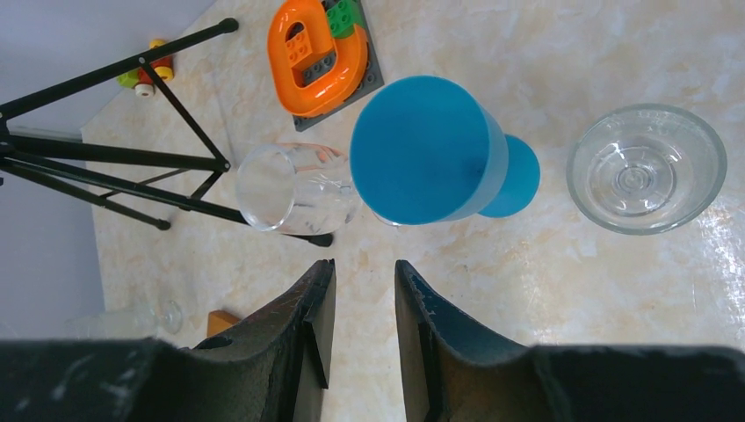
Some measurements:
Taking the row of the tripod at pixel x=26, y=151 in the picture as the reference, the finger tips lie below it.
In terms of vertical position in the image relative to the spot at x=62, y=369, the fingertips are further up.
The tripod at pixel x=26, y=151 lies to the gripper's left.
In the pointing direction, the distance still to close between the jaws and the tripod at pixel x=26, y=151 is 17.9 centimeters.
